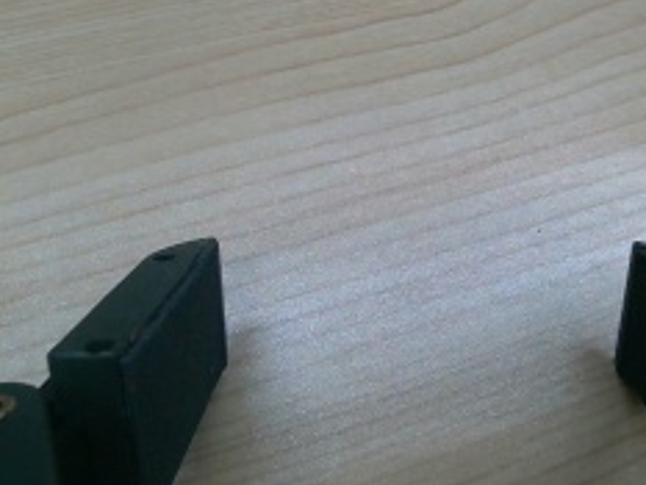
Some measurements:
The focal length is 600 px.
Prompt: Would you say point (505, 214) or point (389, 23) is farther from the camera? Use a full sentence.
Response: In this photo, of point (505, 214) and point (389, 23), the more distant one is point (389, 23).

Prompt: Would you say point (23, 408) or point (267, 170) is farther from the camera? Use a full sentence.
Response: In this photo, of point (23, 408) and point (267, 170), the more distant one is point (267, 170).

Prompt: Would you say point (359, 248) or point (395, 65) is farther from the camera? Use a full sentence.
Response: In this photo, of point (359, 248) and point (395, 65), the more distant one is point (395, 65).

Prompt: Distance of point (328, 248) from the lens? A rough figure will do. Use a full sentence.
Response: Measured from the camera, point (328, 248) is 0.12 m away.

Prompt: how far away is point (23, 408) from point (395, 65)
A rough figure will do. Use a full sentence.
Response: The direct distance between point (395, 65) and point (23, 408) works out to 0.11 m.

Prompt: how far is it point (328, 248) to point (267, 170)
A rough figure will do. Use a full sentence.
Response: The real-world distance between point (328, 248) and point (267, 170) is approximately 0.02 m.

Prompt: how far apart point (359, 248) and point (389, 23)
A rough figure will do. Use a full sentence.
Response: Going straight from point (359, 248) to point (389, 23) covers 0.06 m.

